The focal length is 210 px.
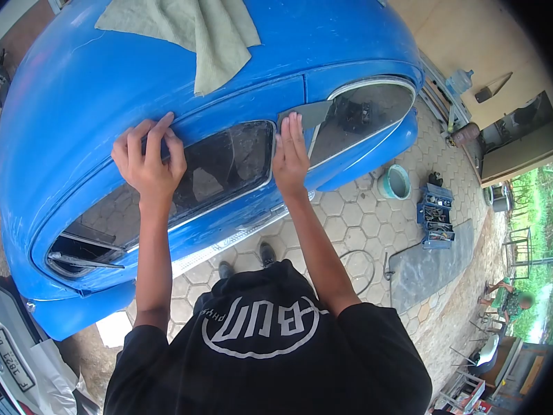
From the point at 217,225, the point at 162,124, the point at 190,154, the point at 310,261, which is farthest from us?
the point at 217,225

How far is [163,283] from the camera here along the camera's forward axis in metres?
0.320

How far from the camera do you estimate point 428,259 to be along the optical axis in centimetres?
174.3

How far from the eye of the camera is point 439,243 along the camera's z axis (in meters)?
1.706

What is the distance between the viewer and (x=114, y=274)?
56.7 cm

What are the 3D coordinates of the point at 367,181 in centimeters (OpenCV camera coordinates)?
(80.4, -23.2, 174.3)

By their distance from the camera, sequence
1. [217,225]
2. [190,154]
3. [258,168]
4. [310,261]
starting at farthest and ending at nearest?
[217,225] → [258,168] → [310,261] → [190,154]

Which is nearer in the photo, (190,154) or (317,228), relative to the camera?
(190,154)

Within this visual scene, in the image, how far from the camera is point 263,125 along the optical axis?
381 mm

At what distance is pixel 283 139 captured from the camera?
358 mm

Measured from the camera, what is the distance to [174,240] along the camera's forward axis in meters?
0.589

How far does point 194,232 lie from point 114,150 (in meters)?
0.453

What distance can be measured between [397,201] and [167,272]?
1.967 metres

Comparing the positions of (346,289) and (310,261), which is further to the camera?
(310,261)

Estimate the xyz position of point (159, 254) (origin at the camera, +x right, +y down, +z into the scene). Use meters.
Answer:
(-0.188, 0.075, 0.300)

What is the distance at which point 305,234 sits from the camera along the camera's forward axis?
42.9 cm

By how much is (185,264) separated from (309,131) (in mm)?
1081

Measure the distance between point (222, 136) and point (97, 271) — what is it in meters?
0.627

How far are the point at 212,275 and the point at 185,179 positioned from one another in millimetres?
1139

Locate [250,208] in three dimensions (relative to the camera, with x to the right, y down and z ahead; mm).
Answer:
(-81, 2, 665)

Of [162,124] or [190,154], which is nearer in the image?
[162,124]

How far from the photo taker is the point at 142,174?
21.5cm

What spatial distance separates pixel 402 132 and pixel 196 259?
146.8 centimetres
